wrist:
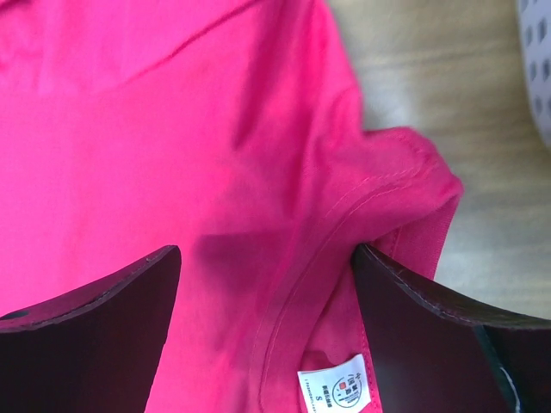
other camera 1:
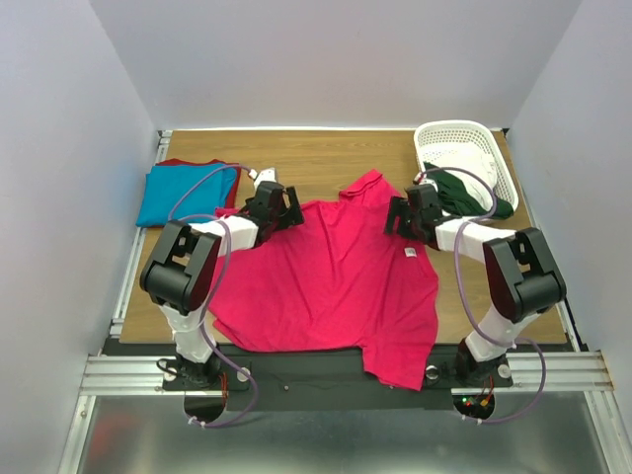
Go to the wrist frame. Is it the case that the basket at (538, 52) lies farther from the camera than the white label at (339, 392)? no
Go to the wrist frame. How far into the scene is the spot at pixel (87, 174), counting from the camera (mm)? 170 mm
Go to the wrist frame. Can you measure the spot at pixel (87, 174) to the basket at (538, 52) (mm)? 194 mm
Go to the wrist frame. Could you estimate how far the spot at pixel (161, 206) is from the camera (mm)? 163 mm
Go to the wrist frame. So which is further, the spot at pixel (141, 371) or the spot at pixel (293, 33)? the spot at pixel (293, 33)
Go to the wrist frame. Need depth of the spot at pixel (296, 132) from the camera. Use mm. 145 mm
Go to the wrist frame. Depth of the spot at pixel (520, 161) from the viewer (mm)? 130 mm
